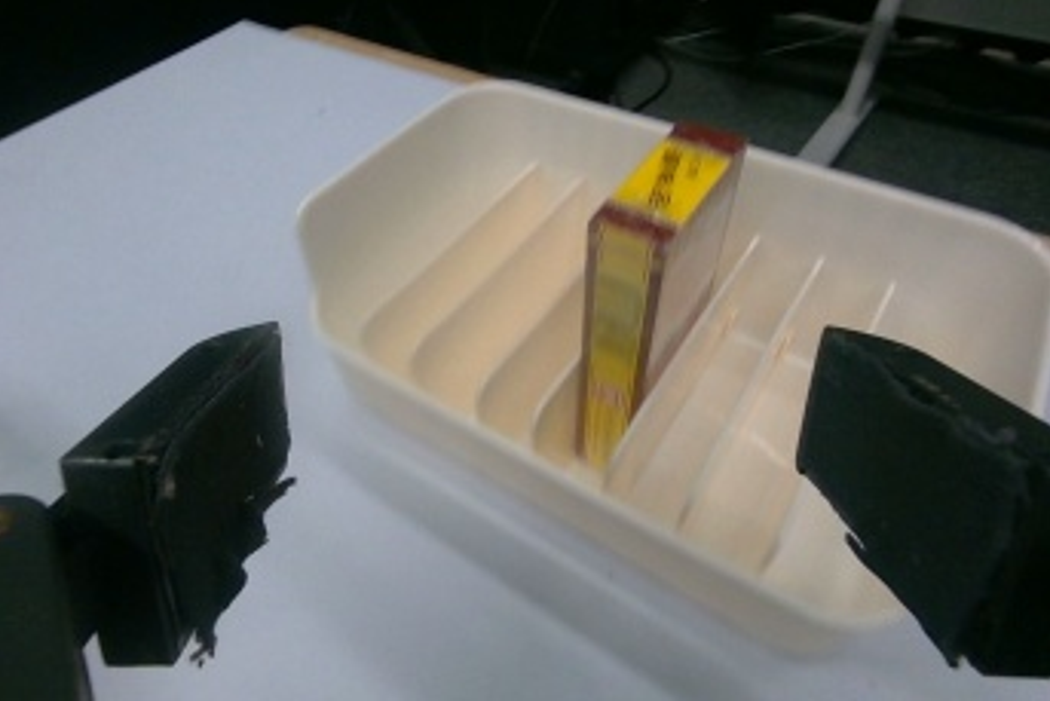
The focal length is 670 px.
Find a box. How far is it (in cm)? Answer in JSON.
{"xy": [656, 237], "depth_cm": 17.5}
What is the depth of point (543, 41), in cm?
162.4
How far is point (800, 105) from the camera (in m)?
1.677
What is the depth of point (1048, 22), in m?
1.285
